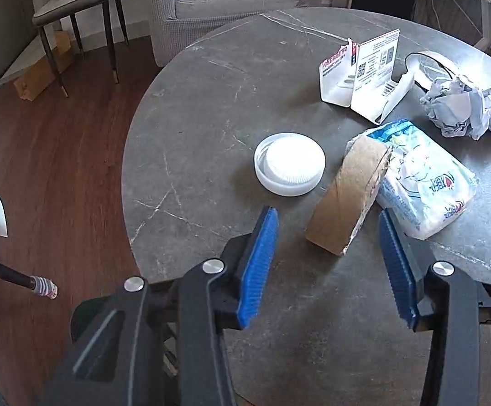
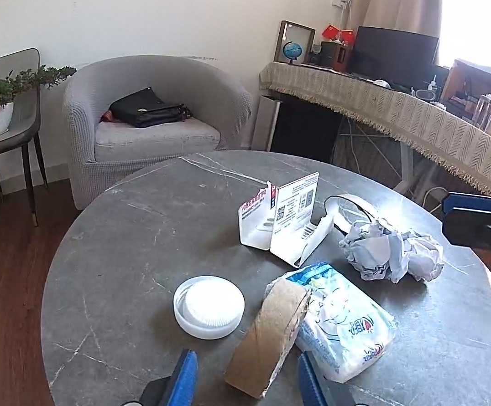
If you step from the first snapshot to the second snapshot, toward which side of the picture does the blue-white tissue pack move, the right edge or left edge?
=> left edge
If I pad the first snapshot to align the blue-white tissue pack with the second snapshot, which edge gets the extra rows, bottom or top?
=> top
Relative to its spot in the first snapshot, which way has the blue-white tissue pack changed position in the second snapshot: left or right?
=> left
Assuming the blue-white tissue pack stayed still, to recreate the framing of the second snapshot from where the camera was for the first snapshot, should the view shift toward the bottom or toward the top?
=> toward the top
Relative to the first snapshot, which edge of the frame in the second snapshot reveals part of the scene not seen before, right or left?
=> right
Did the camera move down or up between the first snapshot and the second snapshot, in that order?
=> up
